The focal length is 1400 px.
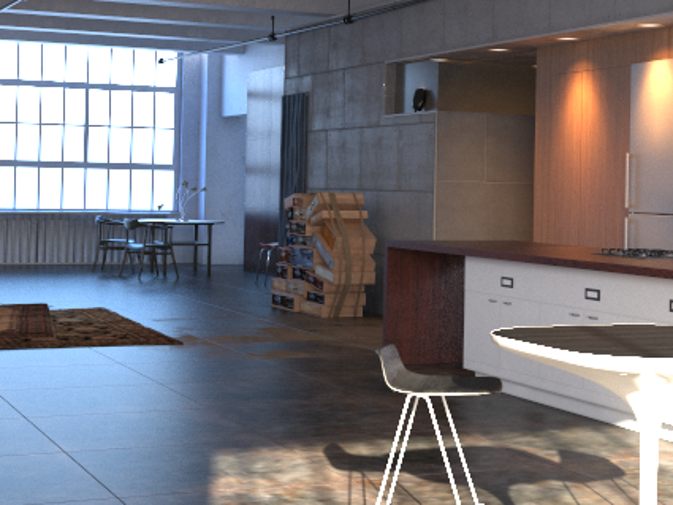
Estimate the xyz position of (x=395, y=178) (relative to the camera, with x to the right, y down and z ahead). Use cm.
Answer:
(62, -79, 1481)

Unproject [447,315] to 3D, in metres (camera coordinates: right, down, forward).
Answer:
(0.88, 0.49, 11.06)

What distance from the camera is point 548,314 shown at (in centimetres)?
886

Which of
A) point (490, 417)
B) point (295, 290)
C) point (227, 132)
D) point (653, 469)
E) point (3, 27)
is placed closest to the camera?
point (653, 469)

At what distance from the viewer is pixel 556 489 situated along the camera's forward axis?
649cm

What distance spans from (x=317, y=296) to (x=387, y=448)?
7.42m

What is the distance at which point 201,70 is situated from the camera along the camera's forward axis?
23938mm

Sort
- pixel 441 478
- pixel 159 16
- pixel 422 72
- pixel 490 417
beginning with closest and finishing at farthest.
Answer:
pixel 441 478 → pixel 490 417 → pixel 422 72 → pixel 159 16

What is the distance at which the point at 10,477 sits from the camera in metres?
6.62

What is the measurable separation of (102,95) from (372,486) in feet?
58.6

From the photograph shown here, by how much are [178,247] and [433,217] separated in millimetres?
10684

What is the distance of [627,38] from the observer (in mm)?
11663

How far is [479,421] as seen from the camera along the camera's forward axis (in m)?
8.32

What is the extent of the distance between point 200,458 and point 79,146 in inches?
665

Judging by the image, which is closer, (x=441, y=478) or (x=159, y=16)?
(x=441, y=478)

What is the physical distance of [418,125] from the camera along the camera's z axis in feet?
46.8

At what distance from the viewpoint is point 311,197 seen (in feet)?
51.2

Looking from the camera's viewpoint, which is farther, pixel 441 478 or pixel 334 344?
pixel 334 344

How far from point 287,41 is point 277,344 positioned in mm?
6641

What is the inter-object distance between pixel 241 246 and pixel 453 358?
13226 millimetres

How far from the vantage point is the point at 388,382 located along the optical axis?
4.63 meters

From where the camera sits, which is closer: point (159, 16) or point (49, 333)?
point (49, 333)

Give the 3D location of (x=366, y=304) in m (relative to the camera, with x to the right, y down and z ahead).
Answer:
(0.34, 0.57, 15.50)
